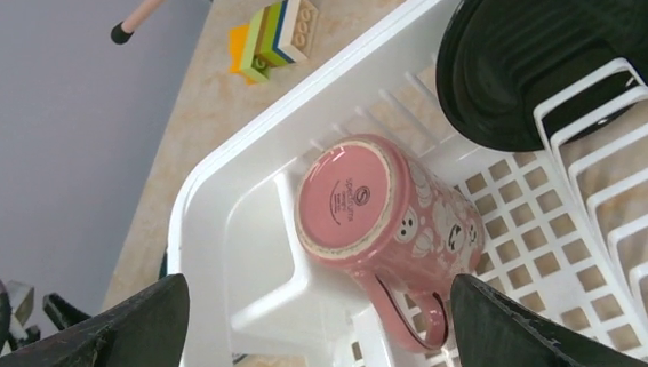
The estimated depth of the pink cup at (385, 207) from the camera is 276 mm.
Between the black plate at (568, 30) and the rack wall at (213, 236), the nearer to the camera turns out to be the black plate.
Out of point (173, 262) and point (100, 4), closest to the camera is point (173, 262).
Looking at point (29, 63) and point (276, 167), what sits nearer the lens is point (276, 167).
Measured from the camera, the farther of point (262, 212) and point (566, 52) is point (262, 212).
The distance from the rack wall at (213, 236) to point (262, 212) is 41 mm.
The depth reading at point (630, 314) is 286 mm.
